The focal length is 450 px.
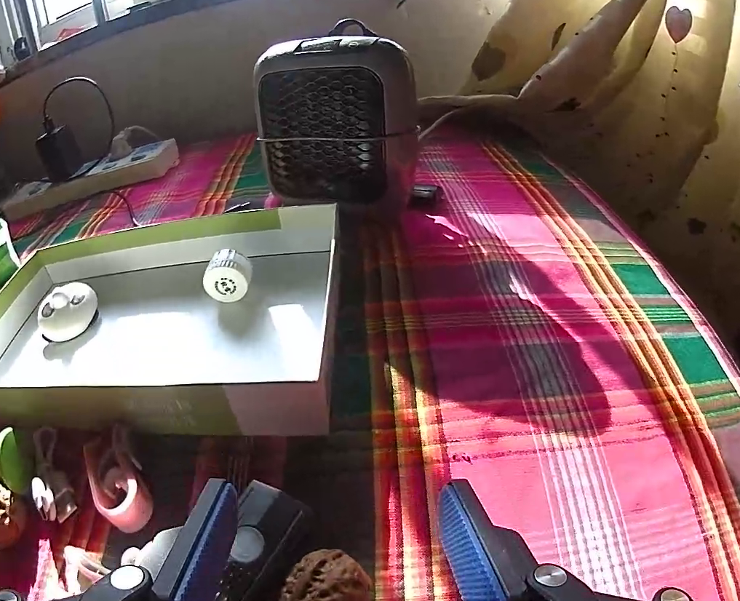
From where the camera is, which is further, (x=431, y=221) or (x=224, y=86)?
(x=224, y=86)

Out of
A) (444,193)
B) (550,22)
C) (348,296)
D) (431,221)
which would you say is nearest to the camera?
(348,296)

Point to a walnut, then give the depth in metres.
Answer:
[327, 591], 0.110 metres

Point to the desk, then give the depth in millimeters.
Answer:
[556, 398], 191 millimeters

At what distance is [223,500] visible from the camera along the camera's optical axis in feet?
0.314

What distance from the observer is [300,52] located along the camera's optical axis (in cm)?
26.6

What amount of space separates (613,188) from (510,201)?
0.383 metres

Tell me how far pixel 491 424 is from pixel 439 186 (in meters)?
0.221

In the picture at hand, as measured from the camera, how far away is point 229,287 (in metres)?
0.248

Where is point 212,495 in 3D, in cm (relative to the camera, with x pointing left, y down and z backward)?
(3.8, 4.6, -9.5)

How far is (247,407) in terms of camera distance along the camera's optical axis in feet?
0.543

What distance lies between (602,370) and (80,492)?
25.9 centimetres

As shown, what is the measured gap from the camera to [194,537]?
7.9 centimetres

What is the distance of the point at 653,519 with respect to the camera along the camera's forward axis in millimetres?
138

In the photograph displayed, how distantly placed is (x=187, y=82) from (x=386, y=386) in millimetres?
566

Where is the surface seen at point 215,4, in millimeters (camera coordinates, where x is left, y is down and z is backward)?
(197, -422, -497)

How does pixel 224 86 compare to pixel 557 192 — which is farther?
pixel 224 86

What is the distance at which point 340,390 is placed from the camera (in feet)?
0.657

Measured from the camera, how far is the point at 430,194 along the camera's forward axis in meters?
0.339
